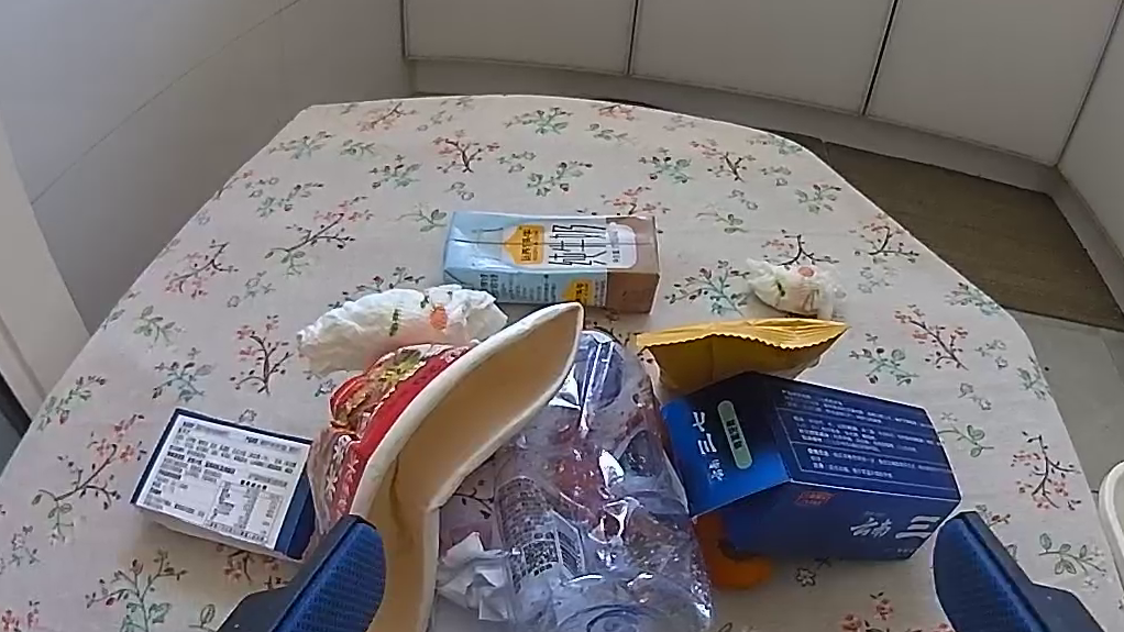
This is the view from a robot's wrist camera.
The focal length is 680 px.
Prompt: Jaw opening for the dark blue box?
Response: 71 mm

Prompt: If I'm looking through this camera, how far away is the dark blue box?
Response: 242 mm

Prompt: Quick one: depth of the yellow packet?
Response: 252 mm

